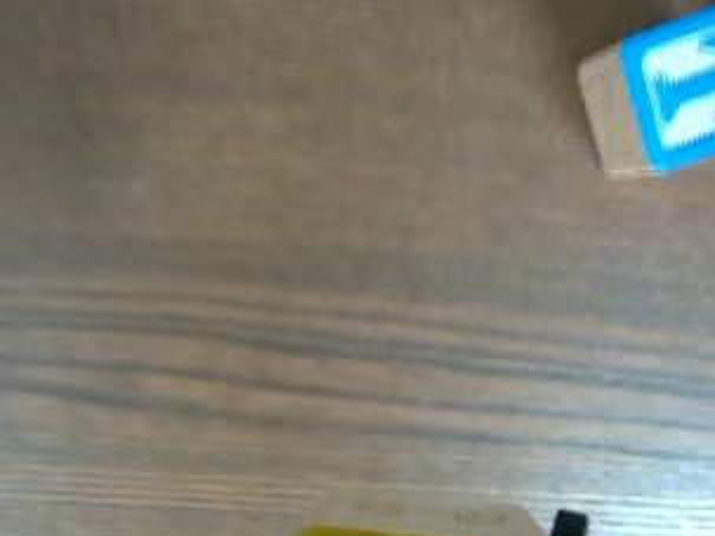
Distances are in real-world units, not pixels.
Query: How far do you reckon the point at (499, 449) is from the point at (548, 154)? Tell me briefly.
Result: Roughly 0.082 meters.
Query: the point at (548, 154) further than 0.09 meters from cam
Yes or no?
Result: Yes.
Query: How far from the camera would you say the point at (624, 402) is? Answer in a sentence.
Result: It's 0.211 meters away.
